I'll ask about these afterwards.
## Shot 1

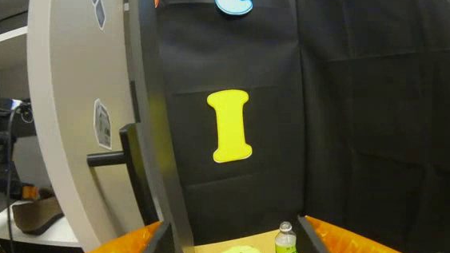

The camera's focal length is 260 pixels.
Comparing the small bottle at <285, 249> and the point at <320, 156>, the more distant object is the point at <320, 156>.
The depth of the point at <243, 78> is 41.7 inches.
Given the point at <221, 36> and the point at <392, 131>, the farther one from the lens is the point at <221, 36>.
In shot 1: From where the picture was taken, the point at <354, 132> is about 34.7 inches away.
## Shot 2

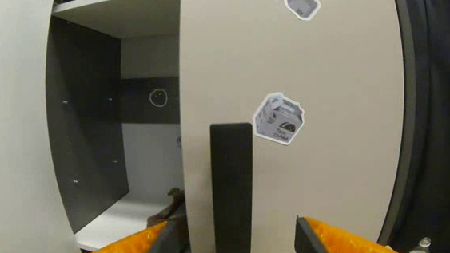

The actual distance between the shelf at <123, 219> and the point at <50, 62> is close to 14.7 inches.
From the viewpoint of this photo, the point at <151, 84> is 23.6 inches away.
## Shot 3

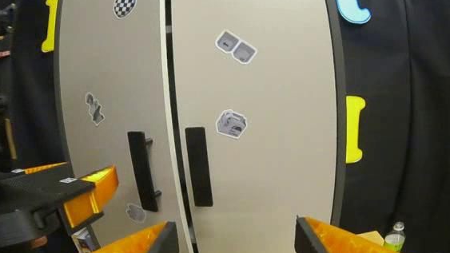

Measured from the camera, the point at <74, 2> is 14.6 inches away.
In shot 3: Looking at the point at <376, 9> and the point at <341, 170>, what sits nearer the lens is the point at <341, 170>.
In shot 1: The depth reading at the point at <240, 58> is 41.1 inches.
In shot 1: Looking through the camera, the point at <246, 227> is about 45.8 inches away.
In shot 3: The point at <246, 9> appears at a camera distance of 14.3 inches.
